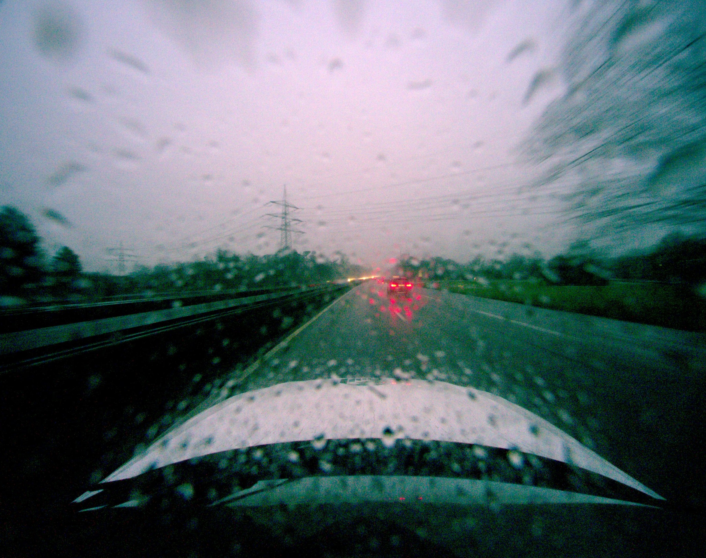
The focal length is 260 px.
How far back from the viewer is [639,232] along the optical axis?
15000 millimetres

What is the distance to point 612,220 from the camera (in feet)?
53.4

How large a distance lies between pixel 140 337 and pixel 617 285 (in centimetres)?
6144

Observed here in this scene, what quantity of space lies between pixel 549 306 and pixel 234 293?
14717 millimetres

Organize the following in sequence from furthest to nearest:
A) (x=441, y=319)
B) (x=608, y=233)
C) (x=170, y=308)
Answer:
(x=608, y=233) → (x=441, y=319) → (x=170, y=308)

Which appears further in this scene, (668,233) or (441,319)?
(668,233)

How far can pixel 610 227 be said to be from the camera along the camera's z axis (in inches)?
578

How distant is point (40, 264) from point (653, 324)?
302ft

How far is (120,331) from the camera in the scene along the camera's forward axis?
14.8ft

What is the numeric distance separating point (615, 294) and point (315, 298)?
3374 cm

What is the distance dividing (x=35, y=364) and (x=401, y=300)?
65.6ft

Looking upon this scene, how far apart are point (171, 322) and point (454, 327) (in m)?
7.27

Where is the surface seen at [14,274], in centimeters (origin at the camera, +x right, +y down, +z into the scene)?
(-6933, -52, 5331)

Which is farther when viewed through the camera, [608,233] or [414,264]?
[414,264]

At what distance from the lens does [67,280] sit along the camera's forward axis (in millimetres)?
62841

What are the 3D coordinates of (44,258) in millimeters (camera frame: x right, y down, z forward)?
(-68507, -4133, 57683)

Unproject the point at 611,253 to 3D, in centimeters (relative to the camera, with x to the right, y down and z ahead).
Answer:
(1530, -144, 1595)

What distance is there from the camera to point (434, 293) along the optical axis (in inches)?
2022

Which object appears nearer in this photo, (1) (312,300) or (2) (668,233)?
(2) (668,233)

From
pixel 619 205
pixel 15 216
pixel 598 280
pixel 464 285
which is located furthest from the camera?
pixel 15 216

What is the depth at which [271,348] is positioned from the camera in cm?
586

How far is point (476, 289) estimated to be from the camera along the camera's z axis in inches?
1027

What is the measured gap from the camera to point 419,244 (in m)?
51.7
